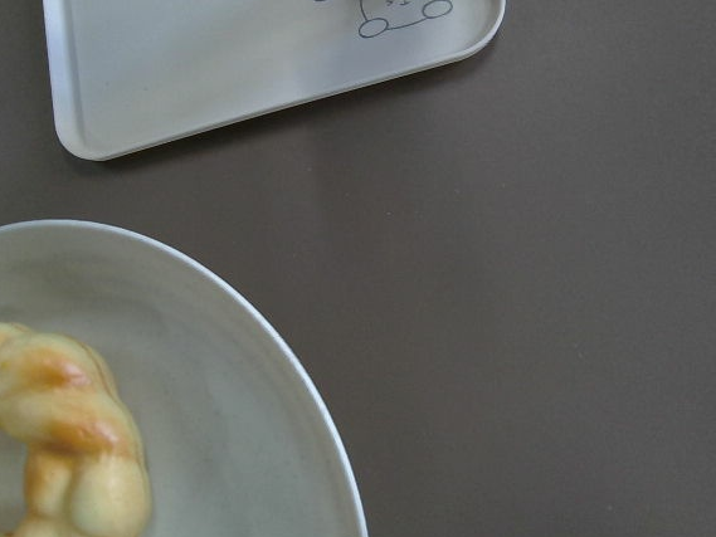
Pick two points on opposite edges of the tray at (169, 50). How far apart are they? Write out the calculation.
Actual span ≈ 28.6 cm
Opposite edges: (49, 59), (459, 59)
Span in the image = 459 − 49 = 410 px
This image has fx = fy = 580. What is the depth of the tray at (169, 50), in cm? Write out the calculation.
Depth = focal length × actual span / span in the image = 580 × 28.6 / 410 = 40.5 cm
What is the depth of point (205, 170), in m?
0.39
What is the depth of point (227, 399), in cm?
18.4
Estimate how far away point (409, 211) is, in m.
0.35
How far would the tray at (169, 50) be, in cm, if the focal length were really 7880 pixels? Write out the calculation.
Depth = focal length × actual span / span in the image = 7880 × 28.6 / 410 = 549.7 cm
